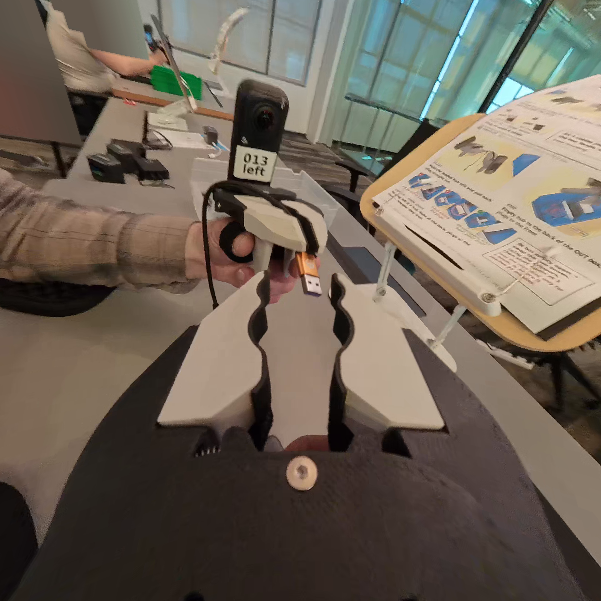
| the document stand at 487,227 camera distance | 31.5 centimeters |
| direct distance the grey tabletop at 97,357–the orange USB plug at 307,266 | 29.9 centimeters |
| pixel 341,31 depth | 385.2 centimeters |
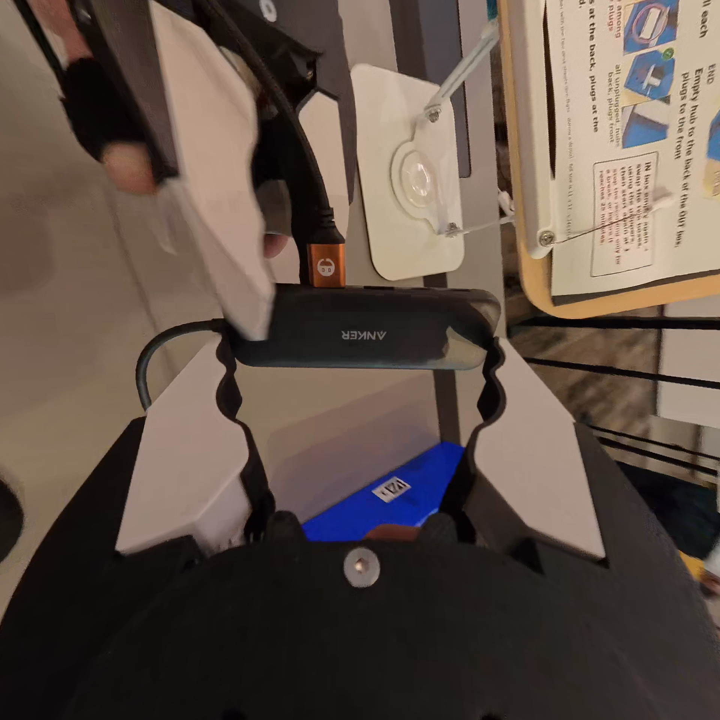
| the orange USB plug at 325,265 camera distance | 12.8 centimeters |
| direct distance the dark grey USB hub at 362,335–the orange USB plug at 325,265 | 3.4 centimeters |
| the instruction board at 603,156 depth | 22.1 centimeters |
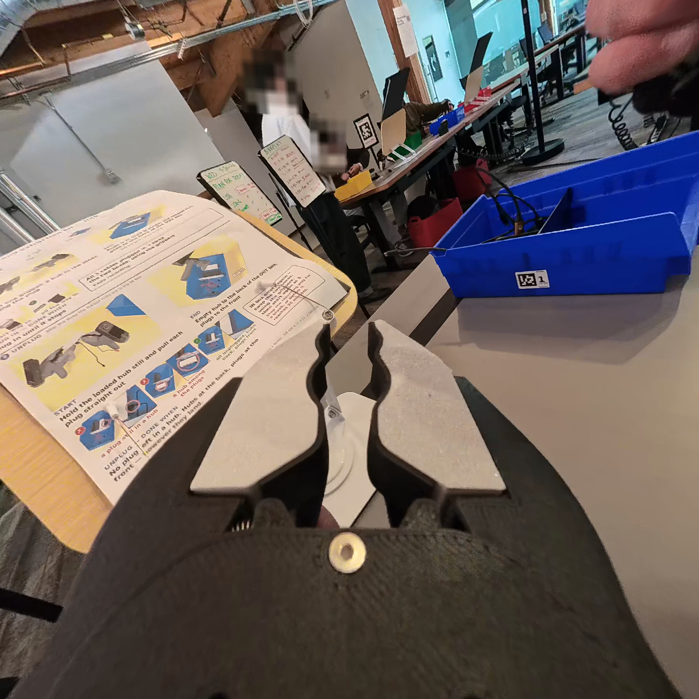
| the instruction sheet at 151,302 camera distance | 30.3 centimeters |
| direct distance pixel 341,243–the grey table at 567,435 | 221.0 centimeters |
| pixel 7,244 depth | 292.8 centimeters |
